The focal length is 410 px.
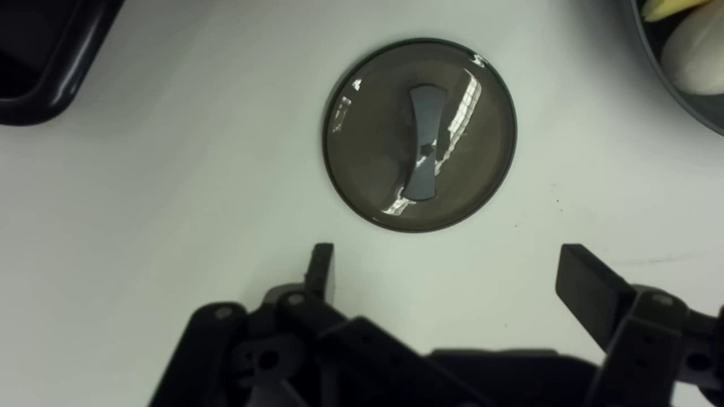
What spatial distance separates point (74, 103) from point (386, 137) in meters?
0.167

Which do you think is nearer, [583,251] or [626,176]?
[583,251]

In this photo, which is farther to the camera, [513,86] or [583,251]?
[513,86]

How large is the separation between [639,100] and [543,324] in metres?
0.162

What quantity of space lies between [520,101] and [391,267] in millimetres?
128

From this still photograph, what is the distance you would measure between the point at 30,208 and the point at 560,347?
1.183 feet

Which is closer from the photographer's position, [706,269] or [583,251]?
[583,251]

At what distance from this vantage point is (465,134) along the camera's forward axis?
24.1 centimetres

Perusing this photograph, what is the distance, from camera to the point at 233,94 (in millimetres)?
223

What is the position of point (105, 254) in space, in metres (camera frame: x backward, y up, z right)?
(-0.253, -0.031, -0.157)

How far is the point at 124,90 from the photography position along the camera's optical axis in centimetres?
21.8

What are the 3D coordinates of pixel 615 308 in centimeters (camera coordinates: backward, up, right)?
(-12.4, -3.1, 7.5)

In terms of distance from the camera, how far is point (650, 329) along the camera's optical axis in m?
0.094

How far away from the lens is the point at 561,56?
23.1cm

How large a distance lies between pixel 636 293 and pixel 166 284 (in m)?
0.251

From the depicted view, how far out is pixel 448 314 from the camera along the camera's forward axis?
29.1cm

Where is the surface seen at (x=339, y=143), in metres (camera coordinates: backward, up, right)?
(-0.237, 0.035, -0.014)

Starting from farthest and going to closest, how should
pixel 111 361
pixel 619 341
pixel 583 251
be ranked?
pixel 111 361
pixel 583 251
pixel 619 341

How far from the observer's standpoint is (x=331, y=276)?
0.470 ft

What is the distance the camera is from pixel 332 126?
233 mm

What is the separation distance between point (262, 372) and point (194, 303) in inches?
7.00

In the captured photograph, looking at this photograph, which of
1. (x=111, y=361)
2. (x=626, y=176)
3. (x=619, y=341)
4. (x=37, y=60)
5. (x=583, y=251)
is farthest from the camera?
(x=111, y=361)

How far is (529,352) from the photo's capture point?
0.322ft
